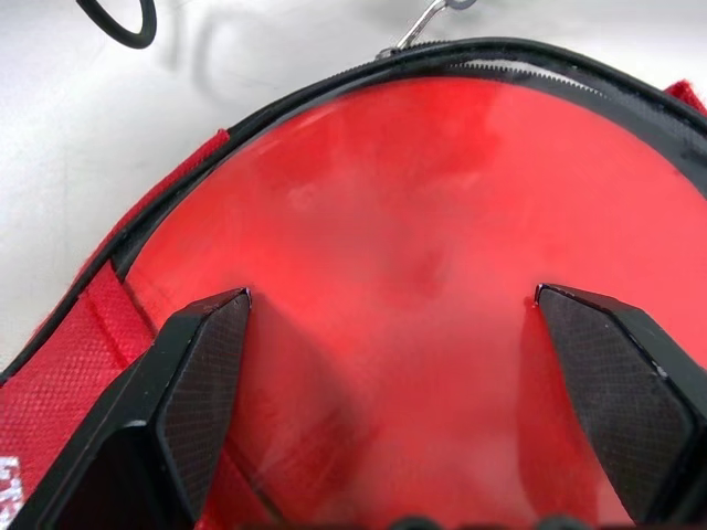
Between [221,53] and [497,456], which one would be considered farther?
[221,53]

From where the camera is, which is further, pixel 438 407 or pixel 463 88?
pixel 463 88

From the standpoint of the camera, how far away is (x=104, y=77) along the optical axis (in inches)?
5.91

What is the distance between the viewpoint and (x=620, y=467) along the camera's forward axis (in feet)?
0.236

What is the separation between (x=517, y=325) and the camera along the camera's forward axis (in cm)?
10.1

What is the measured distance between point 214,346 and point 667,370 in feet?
0.241

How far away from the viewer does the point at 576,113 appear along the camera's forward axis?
0.126 meters

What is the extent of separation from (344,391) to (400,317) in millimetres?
22

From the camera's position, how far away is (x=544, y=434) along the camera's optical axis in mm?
90

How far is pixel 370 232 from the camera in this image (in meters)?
0.112

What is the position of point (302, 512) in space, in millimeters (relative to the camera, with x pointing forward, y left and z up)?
(85, 9, -48)

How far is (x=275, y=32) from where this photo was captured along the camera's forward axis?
15.9 cm

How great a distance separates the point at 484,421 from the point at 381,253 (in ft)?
0.149

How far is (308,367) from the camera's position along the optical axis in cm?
9.8

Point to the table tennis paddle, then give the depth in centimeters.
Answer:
(398, 266), 10.9 centimeters

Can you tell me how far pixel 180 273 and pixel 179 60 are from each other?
93 millimetres

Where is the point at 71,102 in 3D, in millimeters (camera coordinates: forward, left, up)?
(146, 94, 56)

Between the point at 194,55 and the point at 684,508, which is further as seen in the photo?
the point at 194,55
